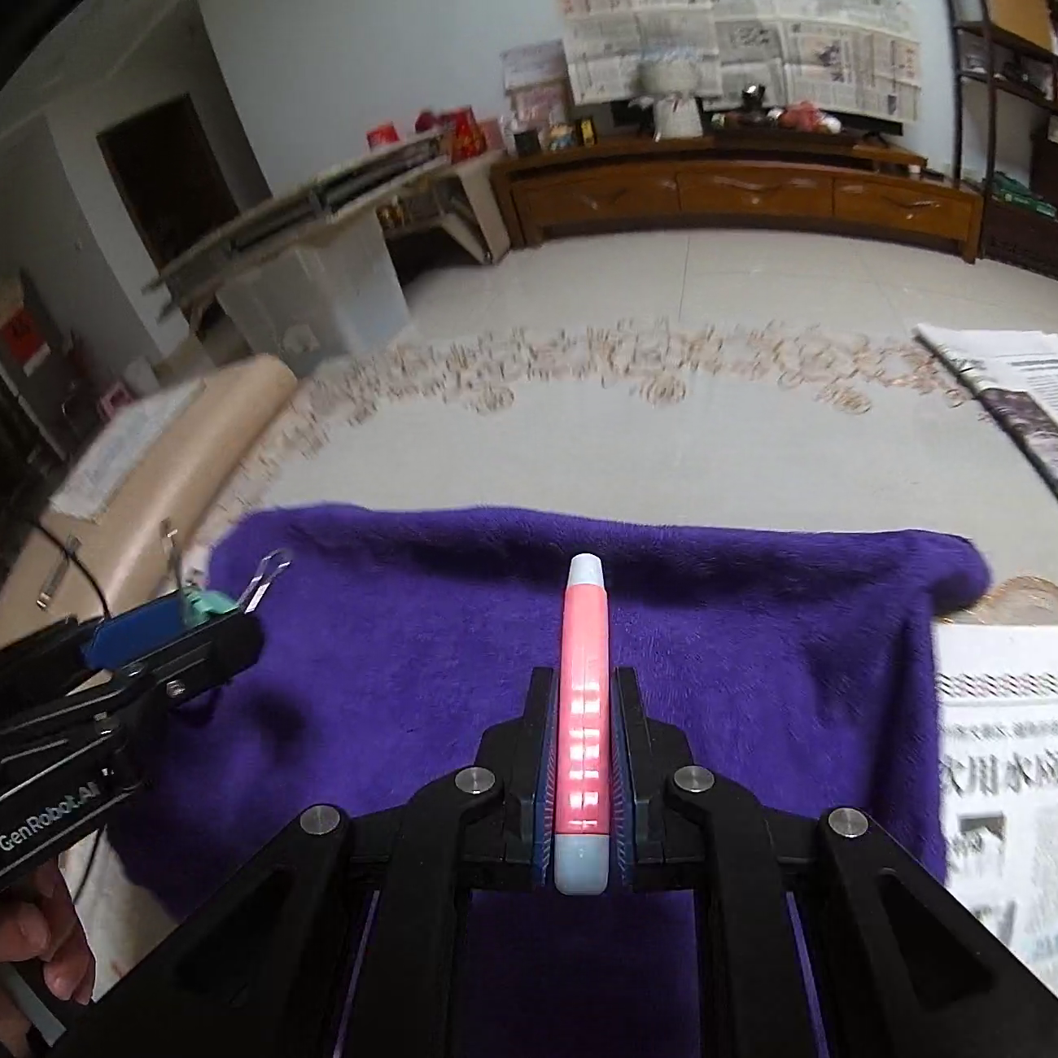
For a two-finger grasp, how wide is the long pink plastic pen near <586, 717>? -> ~11 mm
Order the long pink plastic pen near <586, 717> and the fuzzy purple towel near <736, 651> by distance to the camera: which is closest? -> the long pink plastic pen
